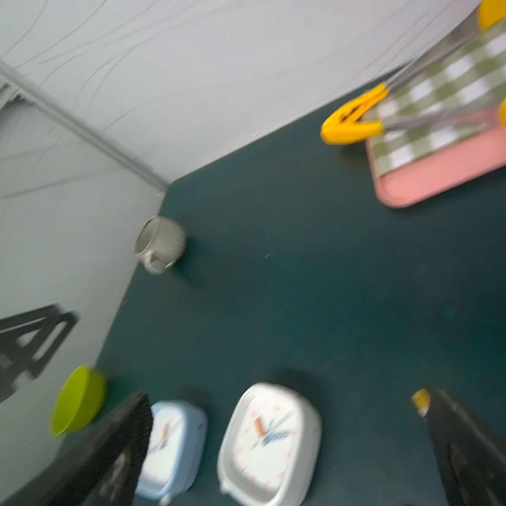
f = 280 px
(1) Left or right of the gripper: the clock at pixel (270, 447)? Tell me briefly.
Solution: Relative to my fingers, the clock at pixel (270, 447) is on my left.
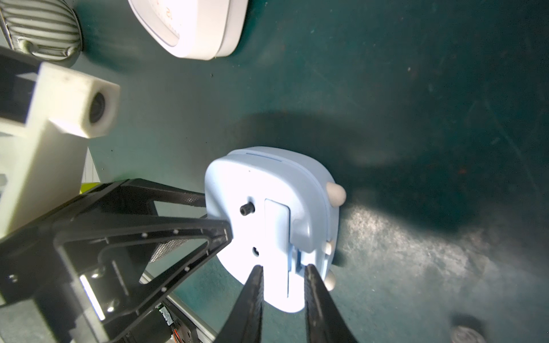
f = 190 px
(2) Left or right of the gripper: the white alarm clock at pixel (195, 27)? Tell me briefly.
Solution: Relative to my fingers, the white alarm clock at pixel (195, 27) is on my left.
